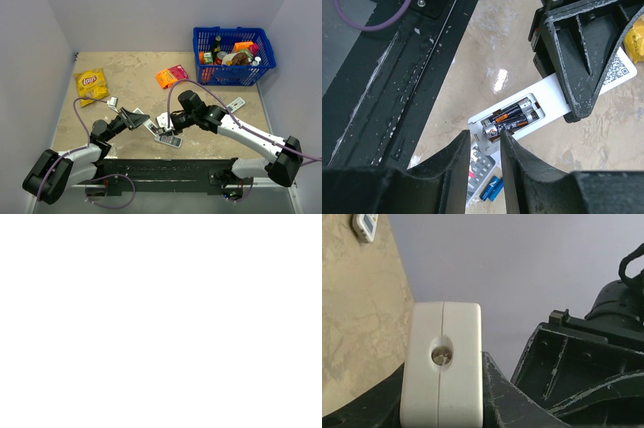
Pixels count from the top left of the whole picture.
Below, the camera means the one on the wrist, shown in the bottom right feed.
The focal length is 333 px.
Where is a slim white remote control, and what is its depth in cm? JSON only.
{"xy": [441, 384], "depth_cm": 7.8}
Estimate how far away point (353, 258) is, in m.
0.515
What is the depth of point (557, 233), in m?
0.745
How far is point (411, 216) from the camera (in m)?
0.778
